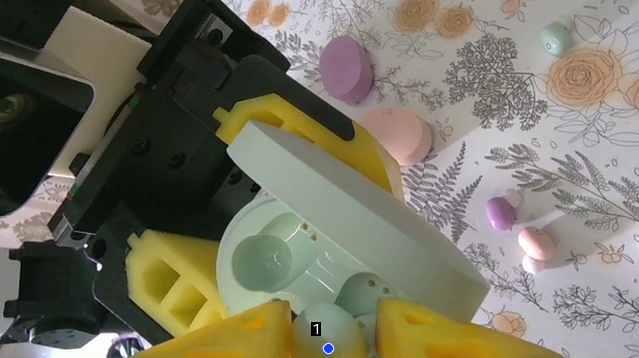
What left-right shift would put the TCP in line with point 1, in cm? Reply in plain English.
Roughly 0.2 cm left for point 1.
